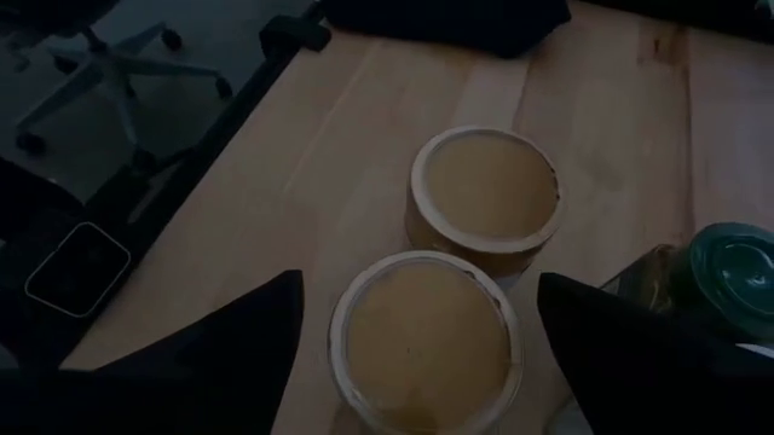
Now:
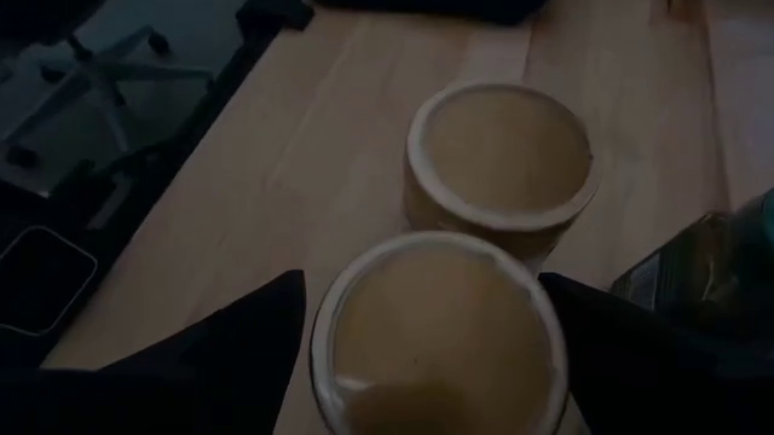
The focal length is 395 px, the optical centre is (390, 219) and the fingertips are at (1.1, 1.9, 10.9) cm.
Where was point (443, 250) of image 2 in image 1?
[434, 268]
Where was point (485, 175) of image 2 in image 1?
[473, 207]
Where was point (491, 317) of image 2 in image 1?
[470, 319]
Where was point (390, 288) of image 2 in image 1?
[392, 296]
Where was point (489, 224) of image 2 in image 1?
[473, 246]
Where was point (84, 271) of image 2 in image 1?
[119, 263]
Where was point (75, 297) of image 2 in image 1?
[110, 286]
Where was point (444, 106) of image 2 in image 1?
[443, 147]
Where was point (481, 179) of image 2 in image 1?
[470, 210]
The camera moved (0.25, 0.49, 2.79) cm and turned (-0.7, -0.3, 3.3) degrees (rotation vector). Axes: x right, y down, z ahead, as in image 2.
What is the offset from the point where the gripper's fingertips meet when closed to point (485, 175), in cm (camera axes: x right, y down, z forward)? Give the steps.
Match in image 1: (473, 207)
Lens distortion: small
Without the rotation = (473, 207) rotated by (0.7, 0.3, -3.3) degrees = (474, 197)
Parallax in y = 197 - 175 = 22 px
Pixels from centre = 197 - 219 = -22 px
Depth = (focal length · move down - pixels from centre · move ahead) / parallax = (395 · 0.49 - (-22) · 2.79) / 22 = (193.55 - (-61.38)) / 22 = 254.93 / 22 = 11.6 cm
Right of the camera = (x - centre x) · depth / focal length = (485 - 390) · 11.6 / 395 = 2.8 cm
Down from the camera = (y - centre y) · depth / focal length = (175 - 219) · 11.6 / 395 = -1.3 cm
From the fingertips = (right, down, depth) - fingertips = (2.8, -1.3, 11.6) - (1.1, 1.9, 10.9) = (1.7, -3.2, 0.7) cm
Is that point where the fingertips would close? no
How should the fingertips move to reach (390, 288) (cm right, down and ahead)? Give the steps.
Match in image 1: (392, 296)
Lens distortion: small
Without the rotation = (392, 296) rotated by (0.7, 0.3, -3.3) degrees = (398, 291)
Parallax in x = 398 - 390 = 8 px, too small to triangulate
Estimated depth ≈ 9.4 cm
Right of the camera = (x - centre x) · depth / focal length = (390 - 390) · 9.4 / 395 = 0.0 cm
Down from the camera = (y - centre y) · depth / focal length = (288 - 219) · 9.4 / 395 = 1.6 cm
From the fingertips = (right, down, depth) - fingertips = (0.0, 1.6, 9.4) - (1.1, 1.9, 10.9) = (-1.1, -0.3, -1.5) cm
Is that point where the fingertips would close? yes
